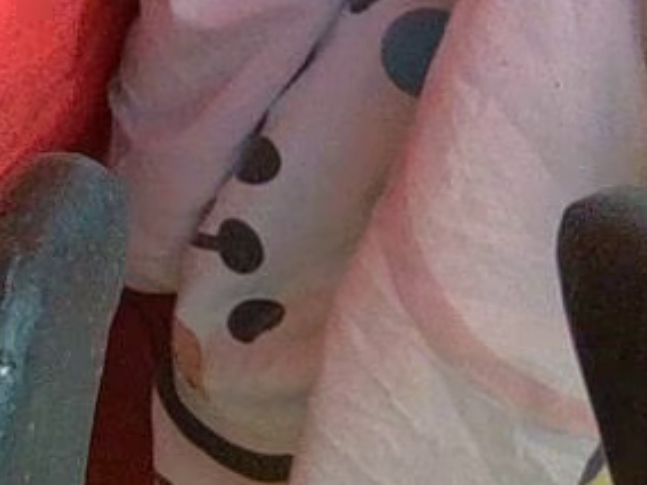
Seen from the camera, the quilt seen at (454,76) lies at a depth of 20.9 cm.
Measured from the camera, the farther of the point at (285,306) and the point at (447,433) is the point at (285,306).
Along the camera's viewing axis, the point at (563,44) is 20.0 cm out.
